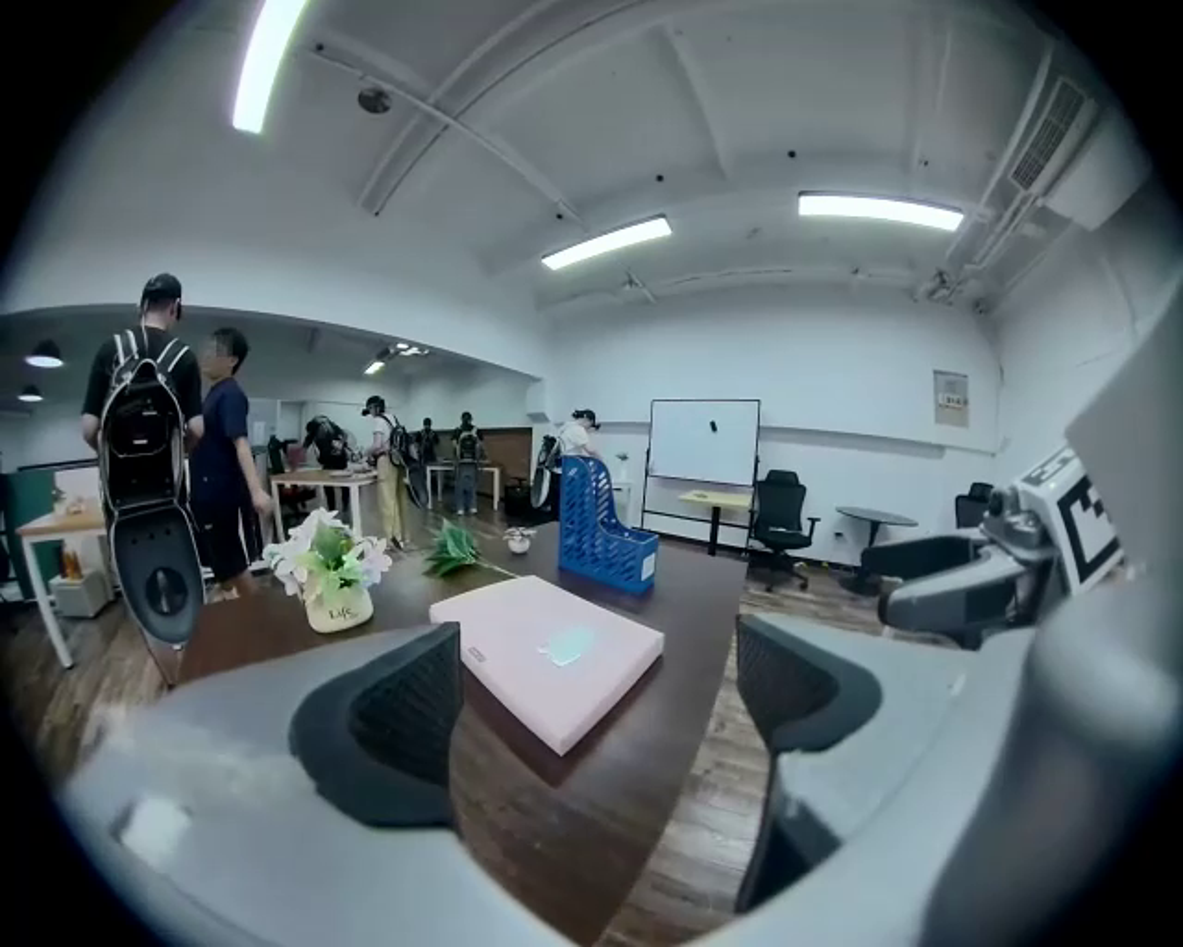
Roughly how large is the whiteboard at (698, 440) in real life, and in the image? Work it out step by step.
Physical size ≈ 112.0 cm
Edges: (652, 438), (757, 443)
Apparent size = √((757 - 652)² + (443 - 438)²) = 105 px
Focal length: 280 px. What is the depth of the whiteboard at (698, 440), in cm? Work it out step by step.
Distance from the camera = focal length · physical size / apparent size = 280 · 112.0 / 105 = 298.7 cm
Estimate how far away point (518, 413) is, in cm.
431.6
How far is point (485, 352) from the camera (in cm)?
305.0
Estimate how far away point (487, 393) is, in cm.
466.0
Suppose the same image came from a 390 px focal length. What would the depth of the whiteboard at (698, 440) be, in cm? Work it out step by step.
Distance from the camera = focal length · physical size / apparent size = 390 · 112.0 / 105 = 416.0 cm
